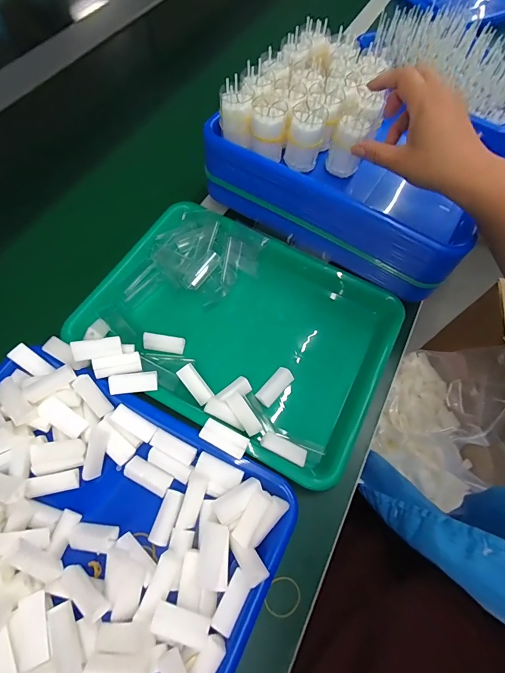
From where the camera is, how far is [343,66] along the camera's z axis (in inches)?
16.56

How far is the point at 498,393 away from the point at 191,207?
65.3 centimetres

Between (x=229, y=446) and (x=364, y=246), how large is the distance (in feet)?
0.88

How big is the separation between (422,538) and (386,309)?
0.834 ft

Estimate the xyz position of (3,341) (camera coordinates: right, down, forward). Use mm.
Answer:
(-508, 10, 709)

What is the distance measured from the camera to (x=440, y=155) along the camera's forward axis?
310 millimetres

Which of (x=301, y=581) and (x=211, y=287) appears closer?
(x=301, y=581)

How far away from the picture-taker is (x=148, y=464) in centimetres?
34.2

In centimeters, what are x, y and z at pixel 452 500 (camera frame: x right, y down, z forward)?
(41.6, 34.2, 72.4)

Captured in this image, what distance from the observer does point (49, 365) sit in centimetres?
36.8

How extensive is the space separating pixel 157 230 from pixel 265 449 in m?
0.30

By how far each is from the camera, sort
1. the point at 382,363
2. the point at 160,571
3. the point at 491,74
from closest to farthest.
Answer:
1. the point at 160,571
2. the point at 382,363
3. the point at 491,74

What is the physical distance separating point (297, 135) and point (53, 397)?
0.37m

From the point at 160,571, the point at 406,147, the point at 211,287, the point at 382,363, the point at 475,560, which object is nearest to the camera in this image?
the point at 475,560

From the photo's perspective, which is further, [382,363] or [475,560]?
[382,363]

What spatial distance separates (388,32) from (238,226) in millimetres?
552

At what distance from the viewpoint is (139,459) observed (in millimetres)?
342

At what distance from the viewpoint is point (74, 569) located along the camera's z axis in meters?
0.29

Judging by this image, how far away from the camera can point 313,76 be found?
1.313 ft

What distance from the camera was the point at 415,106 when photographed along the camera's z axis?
310 mm

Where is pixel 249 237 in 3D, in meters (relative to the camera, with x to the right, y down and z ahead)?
(-0.004, -0.128, 0.449)

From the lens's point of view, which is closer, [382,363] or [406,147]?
[406,147]

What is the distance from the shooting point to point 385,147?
34.1 cm
